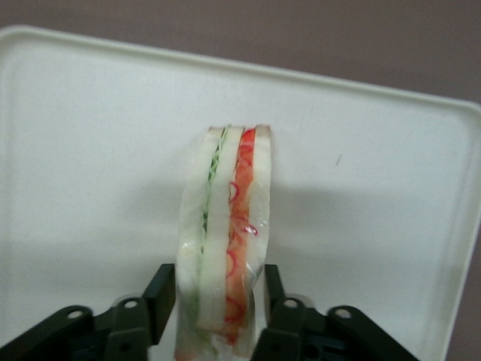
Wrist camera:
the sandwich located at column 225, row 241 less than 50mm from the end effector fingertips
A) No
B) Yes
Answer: B
